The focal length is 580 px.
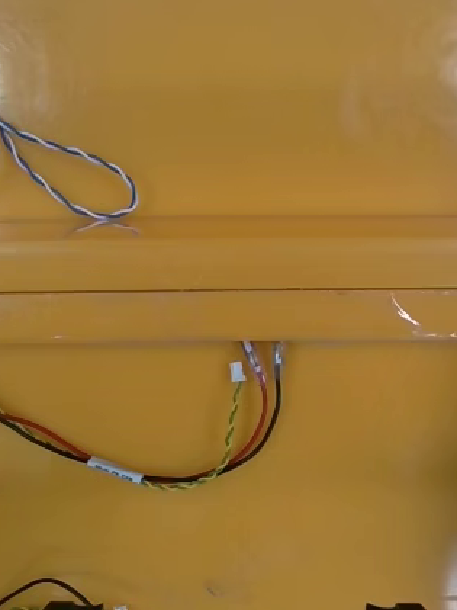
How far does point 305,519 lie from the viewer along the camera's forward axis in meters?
0.250

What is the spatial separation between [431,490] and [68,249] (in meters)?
0.187

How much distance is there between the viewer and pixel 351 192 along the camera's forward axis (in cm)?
22.7

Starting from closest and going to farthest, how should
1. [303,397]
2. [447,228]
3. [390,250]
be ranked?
[390,250]
[447,228]
[303,397]

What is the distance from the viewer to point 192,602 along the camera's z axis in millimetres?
257

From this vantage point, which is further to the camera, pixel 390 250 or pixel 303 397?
pixel 303 397

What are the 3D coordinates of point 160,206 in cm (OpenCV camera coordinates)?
(-2.7, -3.8, 22.7)

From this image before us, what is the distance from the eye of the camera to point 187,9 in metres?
0.215

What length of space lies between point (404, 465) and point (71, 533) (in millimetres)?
151

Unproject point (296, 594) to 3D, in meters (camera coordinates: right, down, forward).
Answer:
(0.032, 0.134, 0.256)

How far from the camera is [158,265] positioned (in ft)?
0.550

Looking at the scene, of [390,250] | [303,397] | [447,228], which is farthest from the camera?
[303,397]

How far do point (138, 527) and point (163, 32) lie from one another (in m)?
0.203

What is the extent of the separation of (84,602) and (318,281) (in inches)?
7.59

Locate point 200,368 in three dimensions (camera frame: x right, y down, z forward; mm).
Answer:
(-11, 27, 238)

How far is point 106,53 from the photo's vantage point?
218 mm

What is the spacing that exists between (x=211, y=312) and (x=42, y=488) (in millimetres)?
134

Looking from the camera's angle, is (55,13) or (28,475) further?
(28,475)

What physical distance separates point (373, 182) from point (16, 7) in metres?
0.147

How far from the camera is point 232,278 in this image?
168 millimetres

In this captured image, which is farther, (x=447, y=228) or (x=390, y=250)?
(x=447, y=228)

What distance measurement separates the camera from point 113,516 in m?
0.249

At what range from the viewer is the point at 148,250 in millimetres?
167
